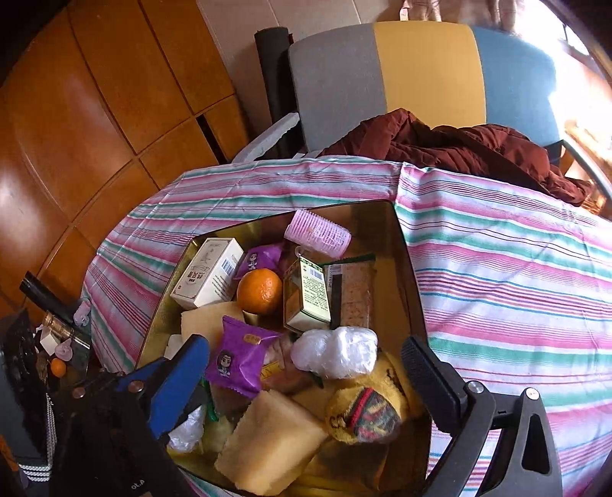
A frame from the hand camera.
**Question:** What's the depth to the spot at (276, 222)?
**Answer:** 28.3 centimeters

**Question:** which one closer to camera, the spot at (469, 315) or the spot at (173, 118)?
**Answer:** The spot at (469, 315)

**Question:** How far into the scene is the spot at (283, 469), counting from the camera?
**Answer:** 11.1 centimeters

